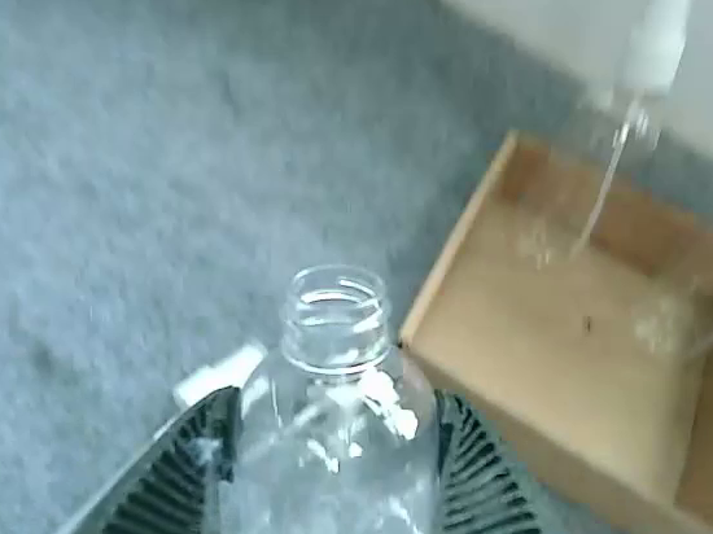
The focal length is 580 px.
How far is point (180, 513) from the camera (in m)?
0.091
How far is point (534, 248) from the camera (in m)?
0.337
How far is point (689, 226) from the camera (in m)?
0.312
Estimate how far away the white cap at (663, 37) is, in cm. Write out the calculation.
Real size ≈ 2.1 cm
Edge pixels: (633, 29), (684, 43)
Apparent size = sqrt((684 - 633)^2 + (43 - 29)^2) = 53 px
Distance = focal length * real size / apparent size = 580 * 2.1 / 53 = 23.0 cm
